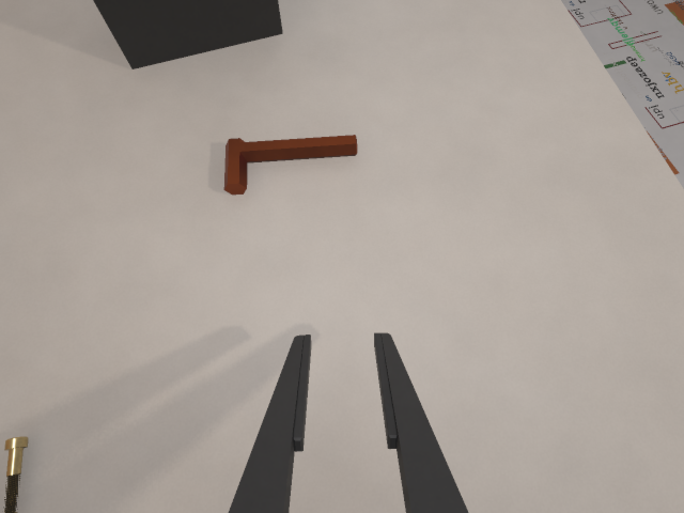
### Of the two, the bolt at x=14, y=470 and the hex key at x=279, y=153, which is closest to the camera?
The bolt.

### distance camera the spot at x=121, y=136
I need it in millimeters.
197 millimeters.

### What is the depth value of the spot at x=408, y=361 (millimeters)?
155 millimeters.

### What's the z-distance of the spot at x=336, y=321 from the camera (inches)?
6 inches.

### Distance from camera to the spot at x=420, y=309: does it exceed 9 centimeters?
Yes.

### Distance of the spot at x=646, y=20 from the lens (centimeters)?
115 centimeters.

